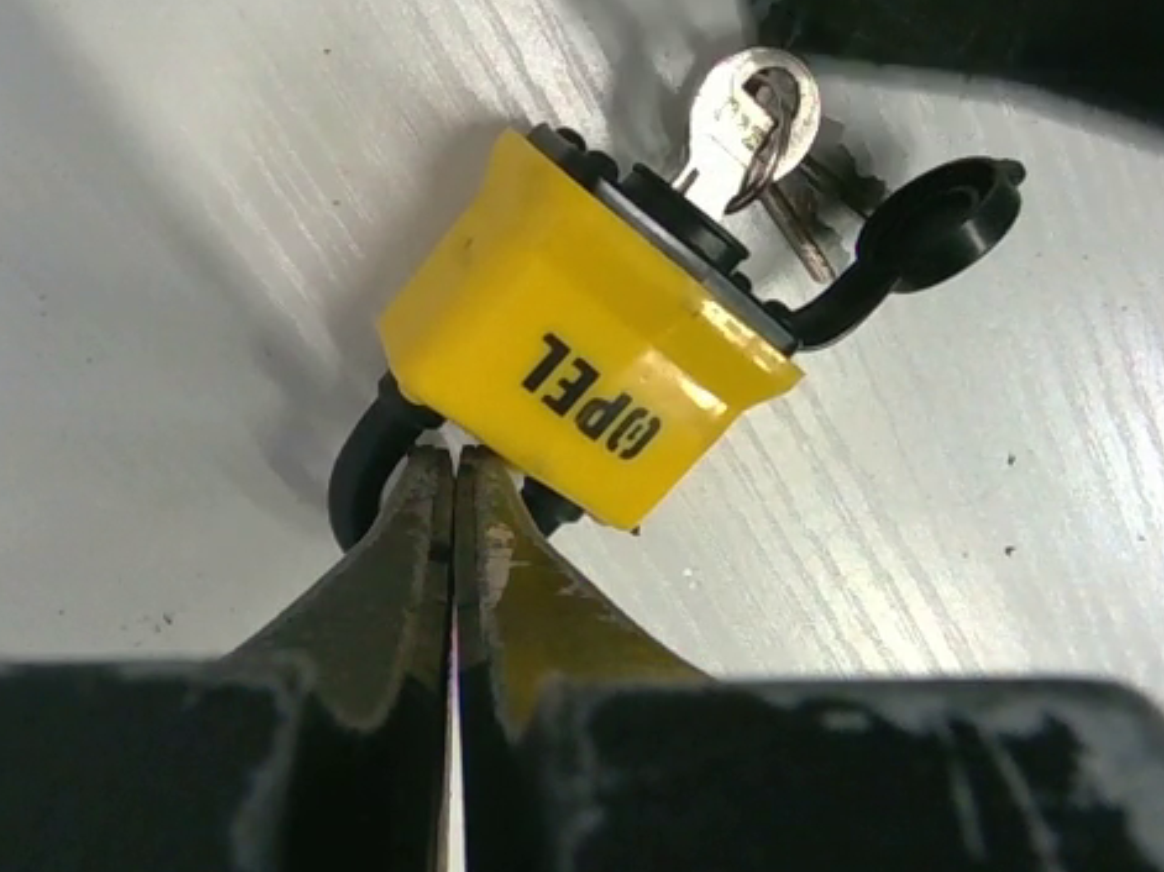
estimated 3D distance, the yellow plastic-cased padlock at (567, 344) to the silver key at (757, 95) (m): 0.047
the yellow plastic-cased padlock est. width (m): 0.043
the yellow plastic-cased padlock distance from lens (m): 0.130
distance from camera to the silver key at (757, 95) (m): 0.146
